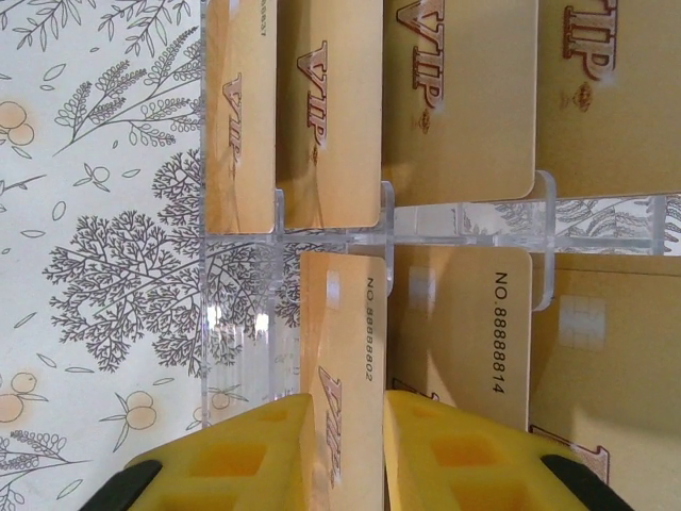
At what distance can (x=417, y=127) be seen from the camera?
0.327 feet

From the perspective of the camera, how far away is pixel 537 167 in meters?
0.088

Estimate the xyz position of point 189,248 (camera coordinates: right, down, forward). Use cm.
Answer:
(-5.9, -0.3, 15.9)

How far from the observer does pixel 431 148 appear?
97mm

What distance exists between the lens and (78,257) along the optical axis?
6.07 inches

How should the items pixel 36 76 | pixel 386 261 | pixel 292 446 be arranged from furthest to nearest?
pixel 36 76 > pixel 386 261 > pixel 292 446

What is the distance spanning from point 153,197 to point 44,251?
1.74 inches

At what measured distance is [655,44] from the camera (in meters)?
0.072

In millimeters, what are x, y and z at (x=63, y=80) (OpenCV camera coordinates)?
(-103, -64, 151)

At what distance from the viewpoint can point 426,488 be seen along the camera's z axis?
2.21 inches

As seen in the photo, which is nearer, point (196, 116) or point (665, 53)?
point (665, 53)

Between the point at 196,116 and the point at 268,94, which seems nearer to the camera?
the point at 268,94

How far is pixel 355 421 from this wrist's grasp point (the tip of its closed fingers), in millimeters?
14

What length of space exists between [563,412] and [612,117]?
2.36 inches

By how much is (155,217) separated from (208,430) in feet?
0.352

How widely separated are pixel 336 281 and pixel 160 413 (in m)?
0.098

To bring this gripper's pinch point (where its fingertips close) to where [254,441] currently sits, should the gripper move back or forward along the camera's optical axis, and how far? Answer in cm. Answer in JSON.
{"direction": "back", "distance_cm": 2.3}

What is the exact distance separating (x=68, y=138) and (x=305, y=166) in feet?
0.321

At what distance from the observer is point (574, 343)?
85mm

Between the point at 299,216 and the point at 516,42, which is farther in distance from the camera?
the point at 299,216

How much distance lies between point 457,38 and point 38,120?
0.149 meters

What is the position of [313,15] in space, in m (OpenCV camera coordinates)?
(-0.008, -0.067, 0.115)

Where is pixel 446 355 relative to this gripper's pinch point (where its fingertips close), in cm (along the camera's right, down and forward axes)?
(2.2, -1.3, 0.1)

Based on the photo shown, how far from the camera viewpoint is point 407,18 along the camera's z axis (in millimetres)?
101

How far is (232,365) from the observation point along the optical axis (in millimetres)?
163

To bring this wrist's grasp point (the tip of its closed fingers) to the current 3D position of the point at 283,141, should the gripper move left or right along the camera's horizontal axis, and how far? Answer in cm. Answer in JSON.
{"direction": "left", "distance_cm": 2.0}

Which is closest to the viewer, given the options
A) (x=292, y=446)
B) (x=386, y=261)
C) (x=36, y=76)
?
(x=292, y=446)
